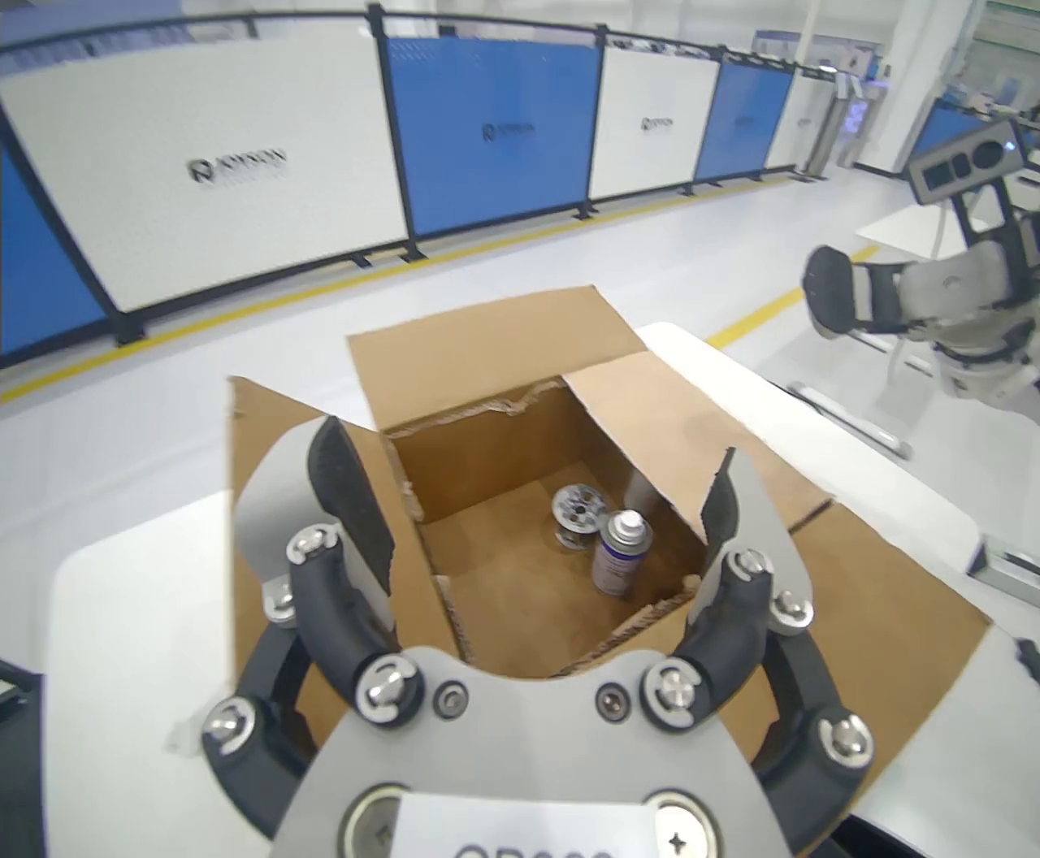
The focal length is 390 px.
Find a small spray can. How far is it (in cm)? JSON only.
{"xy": [620, 552], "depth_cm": 33.1}
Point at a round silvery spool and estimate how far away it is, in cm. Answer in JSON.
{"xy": [577, 513], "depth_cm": 40.2}
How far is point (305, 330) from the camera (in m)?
1.805
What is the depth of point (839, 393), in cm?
156.1
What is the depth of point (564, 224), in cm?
282.7
